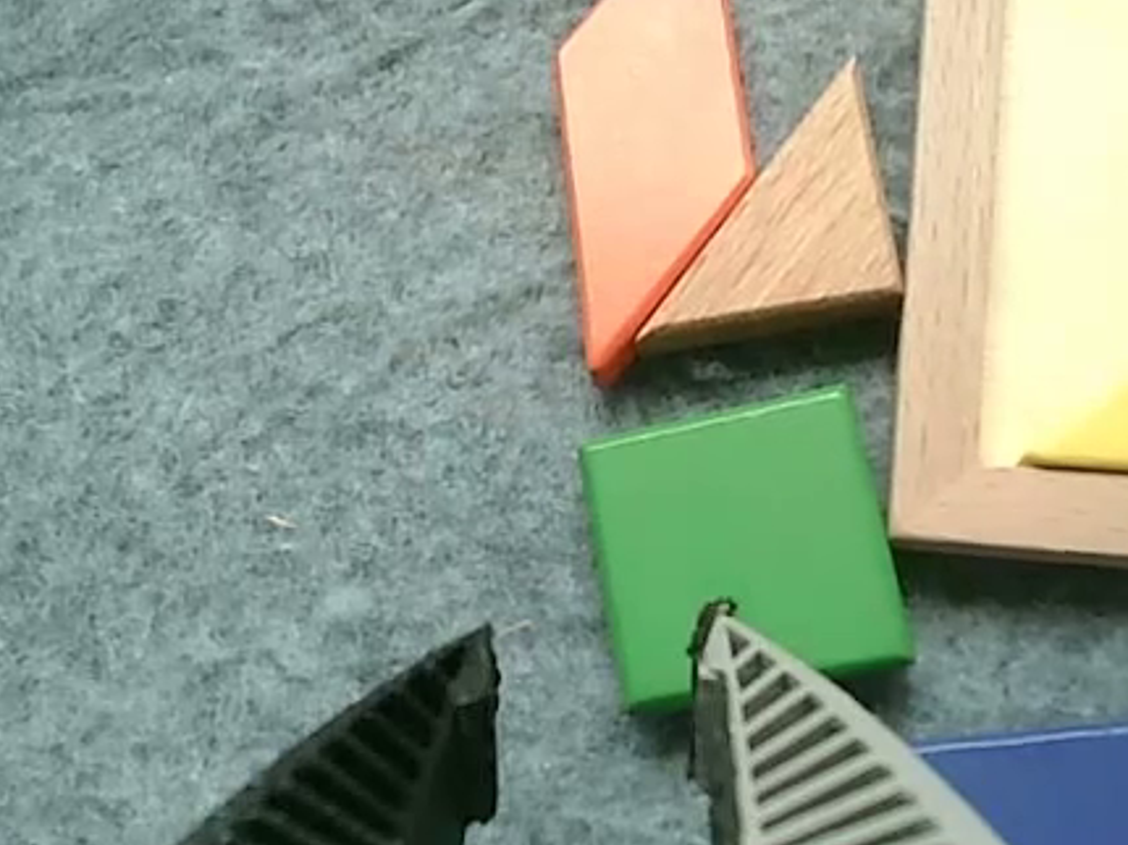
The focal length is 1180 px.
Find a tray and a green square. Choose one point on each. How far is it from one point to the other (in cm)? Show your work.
Tray: pixel (964, 206), depth ~ 14.9 cm
Green square: pixel (741, 547), depth ~ 14.5 cm
Offset across the image ~ 5.1 cm
Depth offset = 14.9 - 14.5 = 0.4 cm
Total distance = sqrt(offset across the image**2 + depth offset**2) = sqrt(5.1**2 + 0.4**2) = 5.1 cm
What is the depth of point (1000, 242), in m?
0.152
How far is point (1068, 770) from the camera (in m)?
0.131
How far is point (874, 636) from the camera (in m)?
0.139
